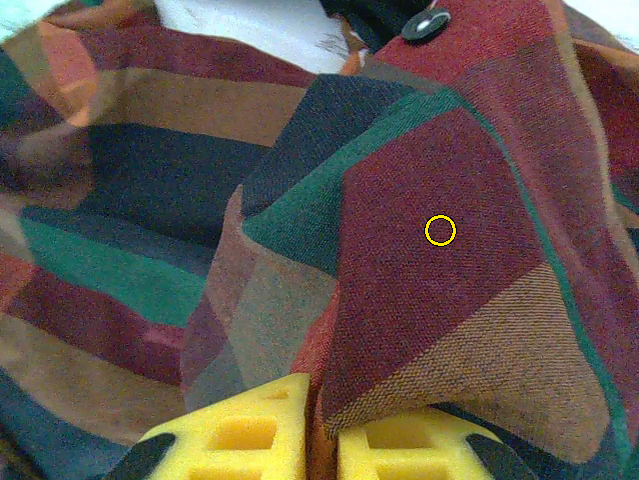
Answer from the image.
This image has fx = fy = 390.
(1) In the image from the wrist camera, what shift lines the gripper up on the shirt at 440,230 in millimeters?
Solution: right: 22 millimeters; up: 43 millimeters
